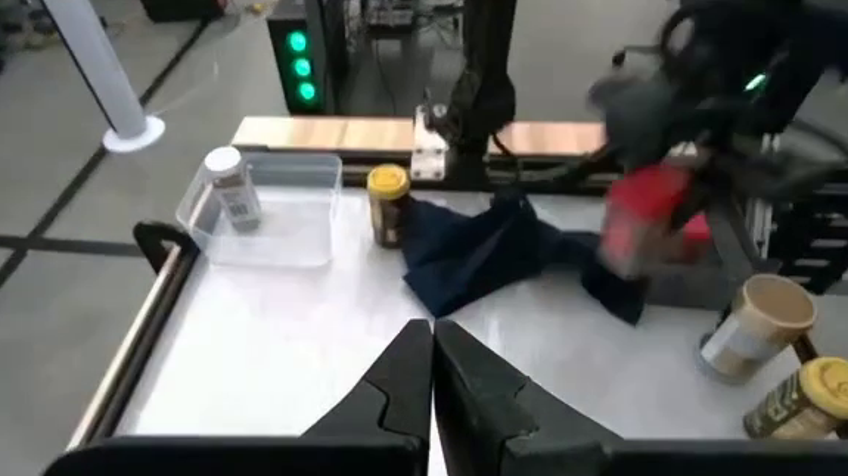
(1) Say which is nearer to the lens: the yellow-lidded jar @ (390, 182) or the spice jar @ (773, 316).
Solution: the spice jar
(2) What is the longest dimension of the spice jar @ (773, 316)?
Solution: 4.7 in
